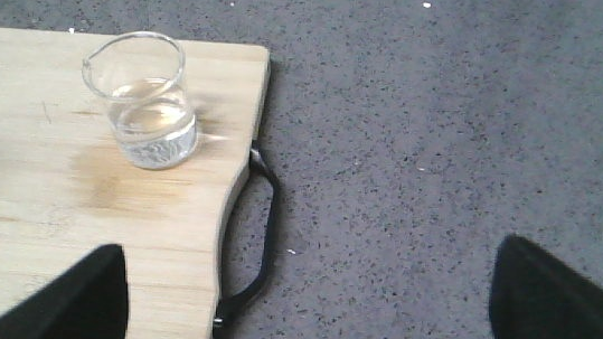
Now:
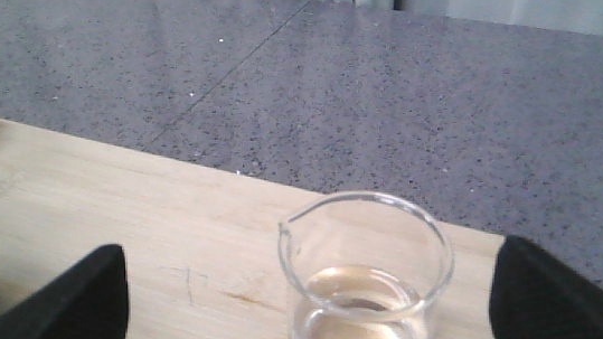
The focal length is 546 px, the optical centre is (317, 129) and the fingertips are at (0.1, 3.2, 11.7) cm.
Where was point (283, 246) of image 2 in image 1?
[86, 74]
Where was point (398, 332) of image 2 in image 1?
[173, 108]
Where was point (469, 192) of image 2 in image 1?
[248, 19]
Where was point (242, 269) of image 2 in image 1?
[81, 96]
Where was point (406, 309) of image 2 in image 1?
[162, 89]
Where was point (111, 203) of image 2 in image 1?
out of view
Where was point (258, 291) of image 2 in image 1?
[95, 107]
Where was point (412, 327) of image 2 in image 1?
[179, 103]
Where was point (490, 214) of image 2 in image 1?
[261, 31]
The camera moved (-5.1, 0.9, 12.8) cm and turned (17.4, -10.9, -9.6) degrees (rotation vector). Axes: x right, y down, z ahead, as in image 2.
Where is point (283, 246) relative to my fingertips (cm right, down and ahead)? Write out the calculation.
In image 1: (86, 74)
Lens distortion: small
Corrected for the turn = (86, 74) rotated by (-17.4, 10.9, 9.6) degrees = (198, 212)
Parallax in x = 198 - 283 = -85 px
Pixels from centre = 198 - 317 = -119 px
Depth = (focal length * move right - pixels from centre * move ahead) / parallax = (546 * (-5.1) - (-119) * 12.8) / (-85) = (-2784.6 - (-1523.2)) / (-85) = -1261.4 / (-85) = 14.8 cm
Right of the camera = (x - centre x) * depth / focal length = (283 - 317) * 14.8 / 546 = -0.9 cm
Down from the camera = (y - centre y) * depth / focal length = (246 - 129) * 14.8 / 546 = 3.2 cm
From the fingertips = (right, down, depth) - fingertips = (-0.9, 3.2, 14.8) - (0.1, 3.2, 11.7) = (-1.0, 0.0, 3.1) cm
Would closing now pinch that exact spot? no
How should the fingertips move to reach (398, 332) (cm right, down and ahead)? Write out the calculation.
In image 1: (173, 108)
Lens distortion: small
Corrected for the turn = (173, 108) rotated by (-17.4, 10.9, 9.6) degrees = (269, 260)
Parallax in x = 269 - 398 = -129 px
Pixels from centre = 269 - 317 = -48 px
Depth = (focal length * move right - pixels from centre * move ahead) / parallax = (546 * (-5.1) - (-48) * 12.8) / (-129) = (-2784.6 - (-614.4)) / (-129) = -2170.2 / (-129) = 16.8 cm
Right of the camera = (x - centre x) * depth / focal length = (398 - 317) * 16.8 / 546 = 2.5 cm
Down from the camera = (y - centre y) * depth / focal length = (332 - 129) * 16.8 / 546 = 6.2 cm
From the fingertips = (right, down, depth) - fingertips = (2.5, 6.2, 16.8) - (0.1, 3.2, 11.7) = (2.4, 3.0, 5.1) cm
Would closing now pinch that exact spot? no
